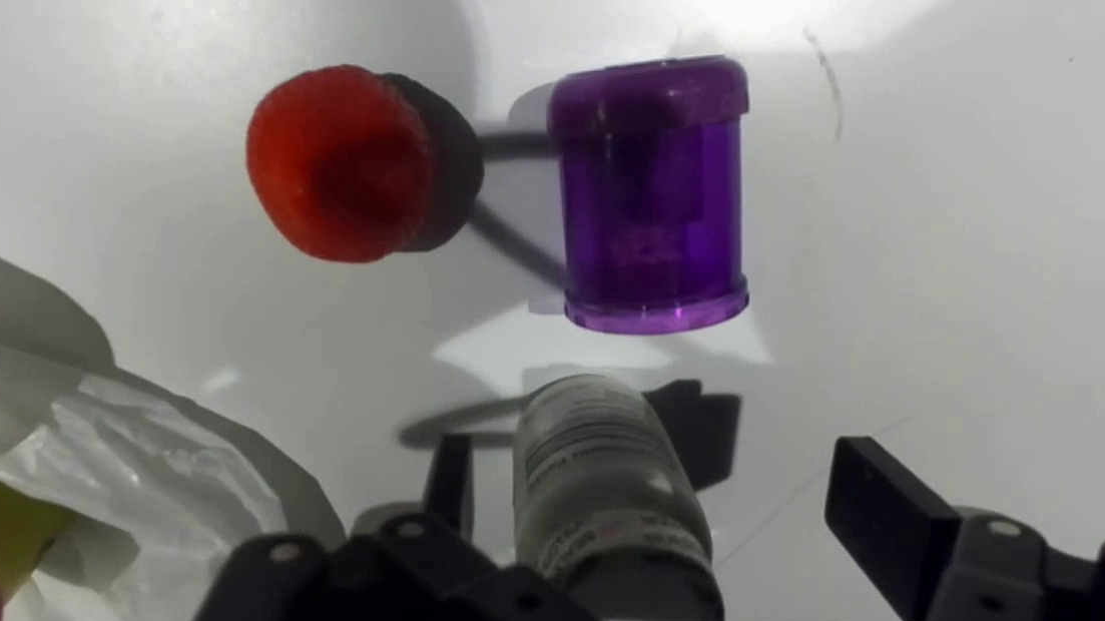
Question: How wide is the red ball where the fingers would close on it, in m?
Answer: 0.041 metres

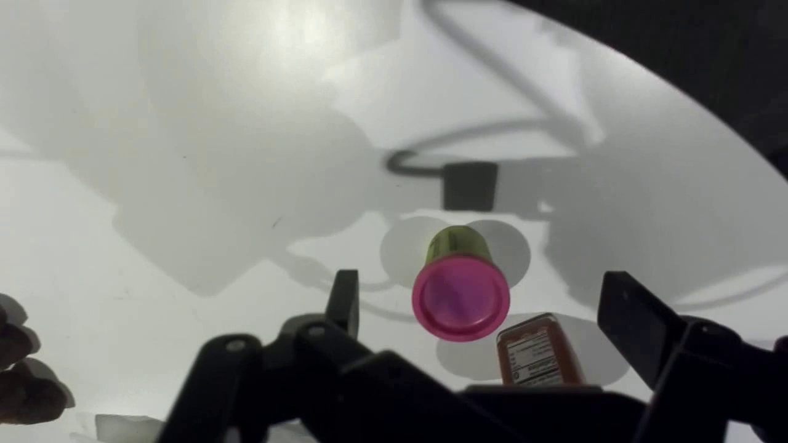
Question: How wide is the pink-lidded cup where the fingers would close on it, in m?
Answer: 0.050 metres

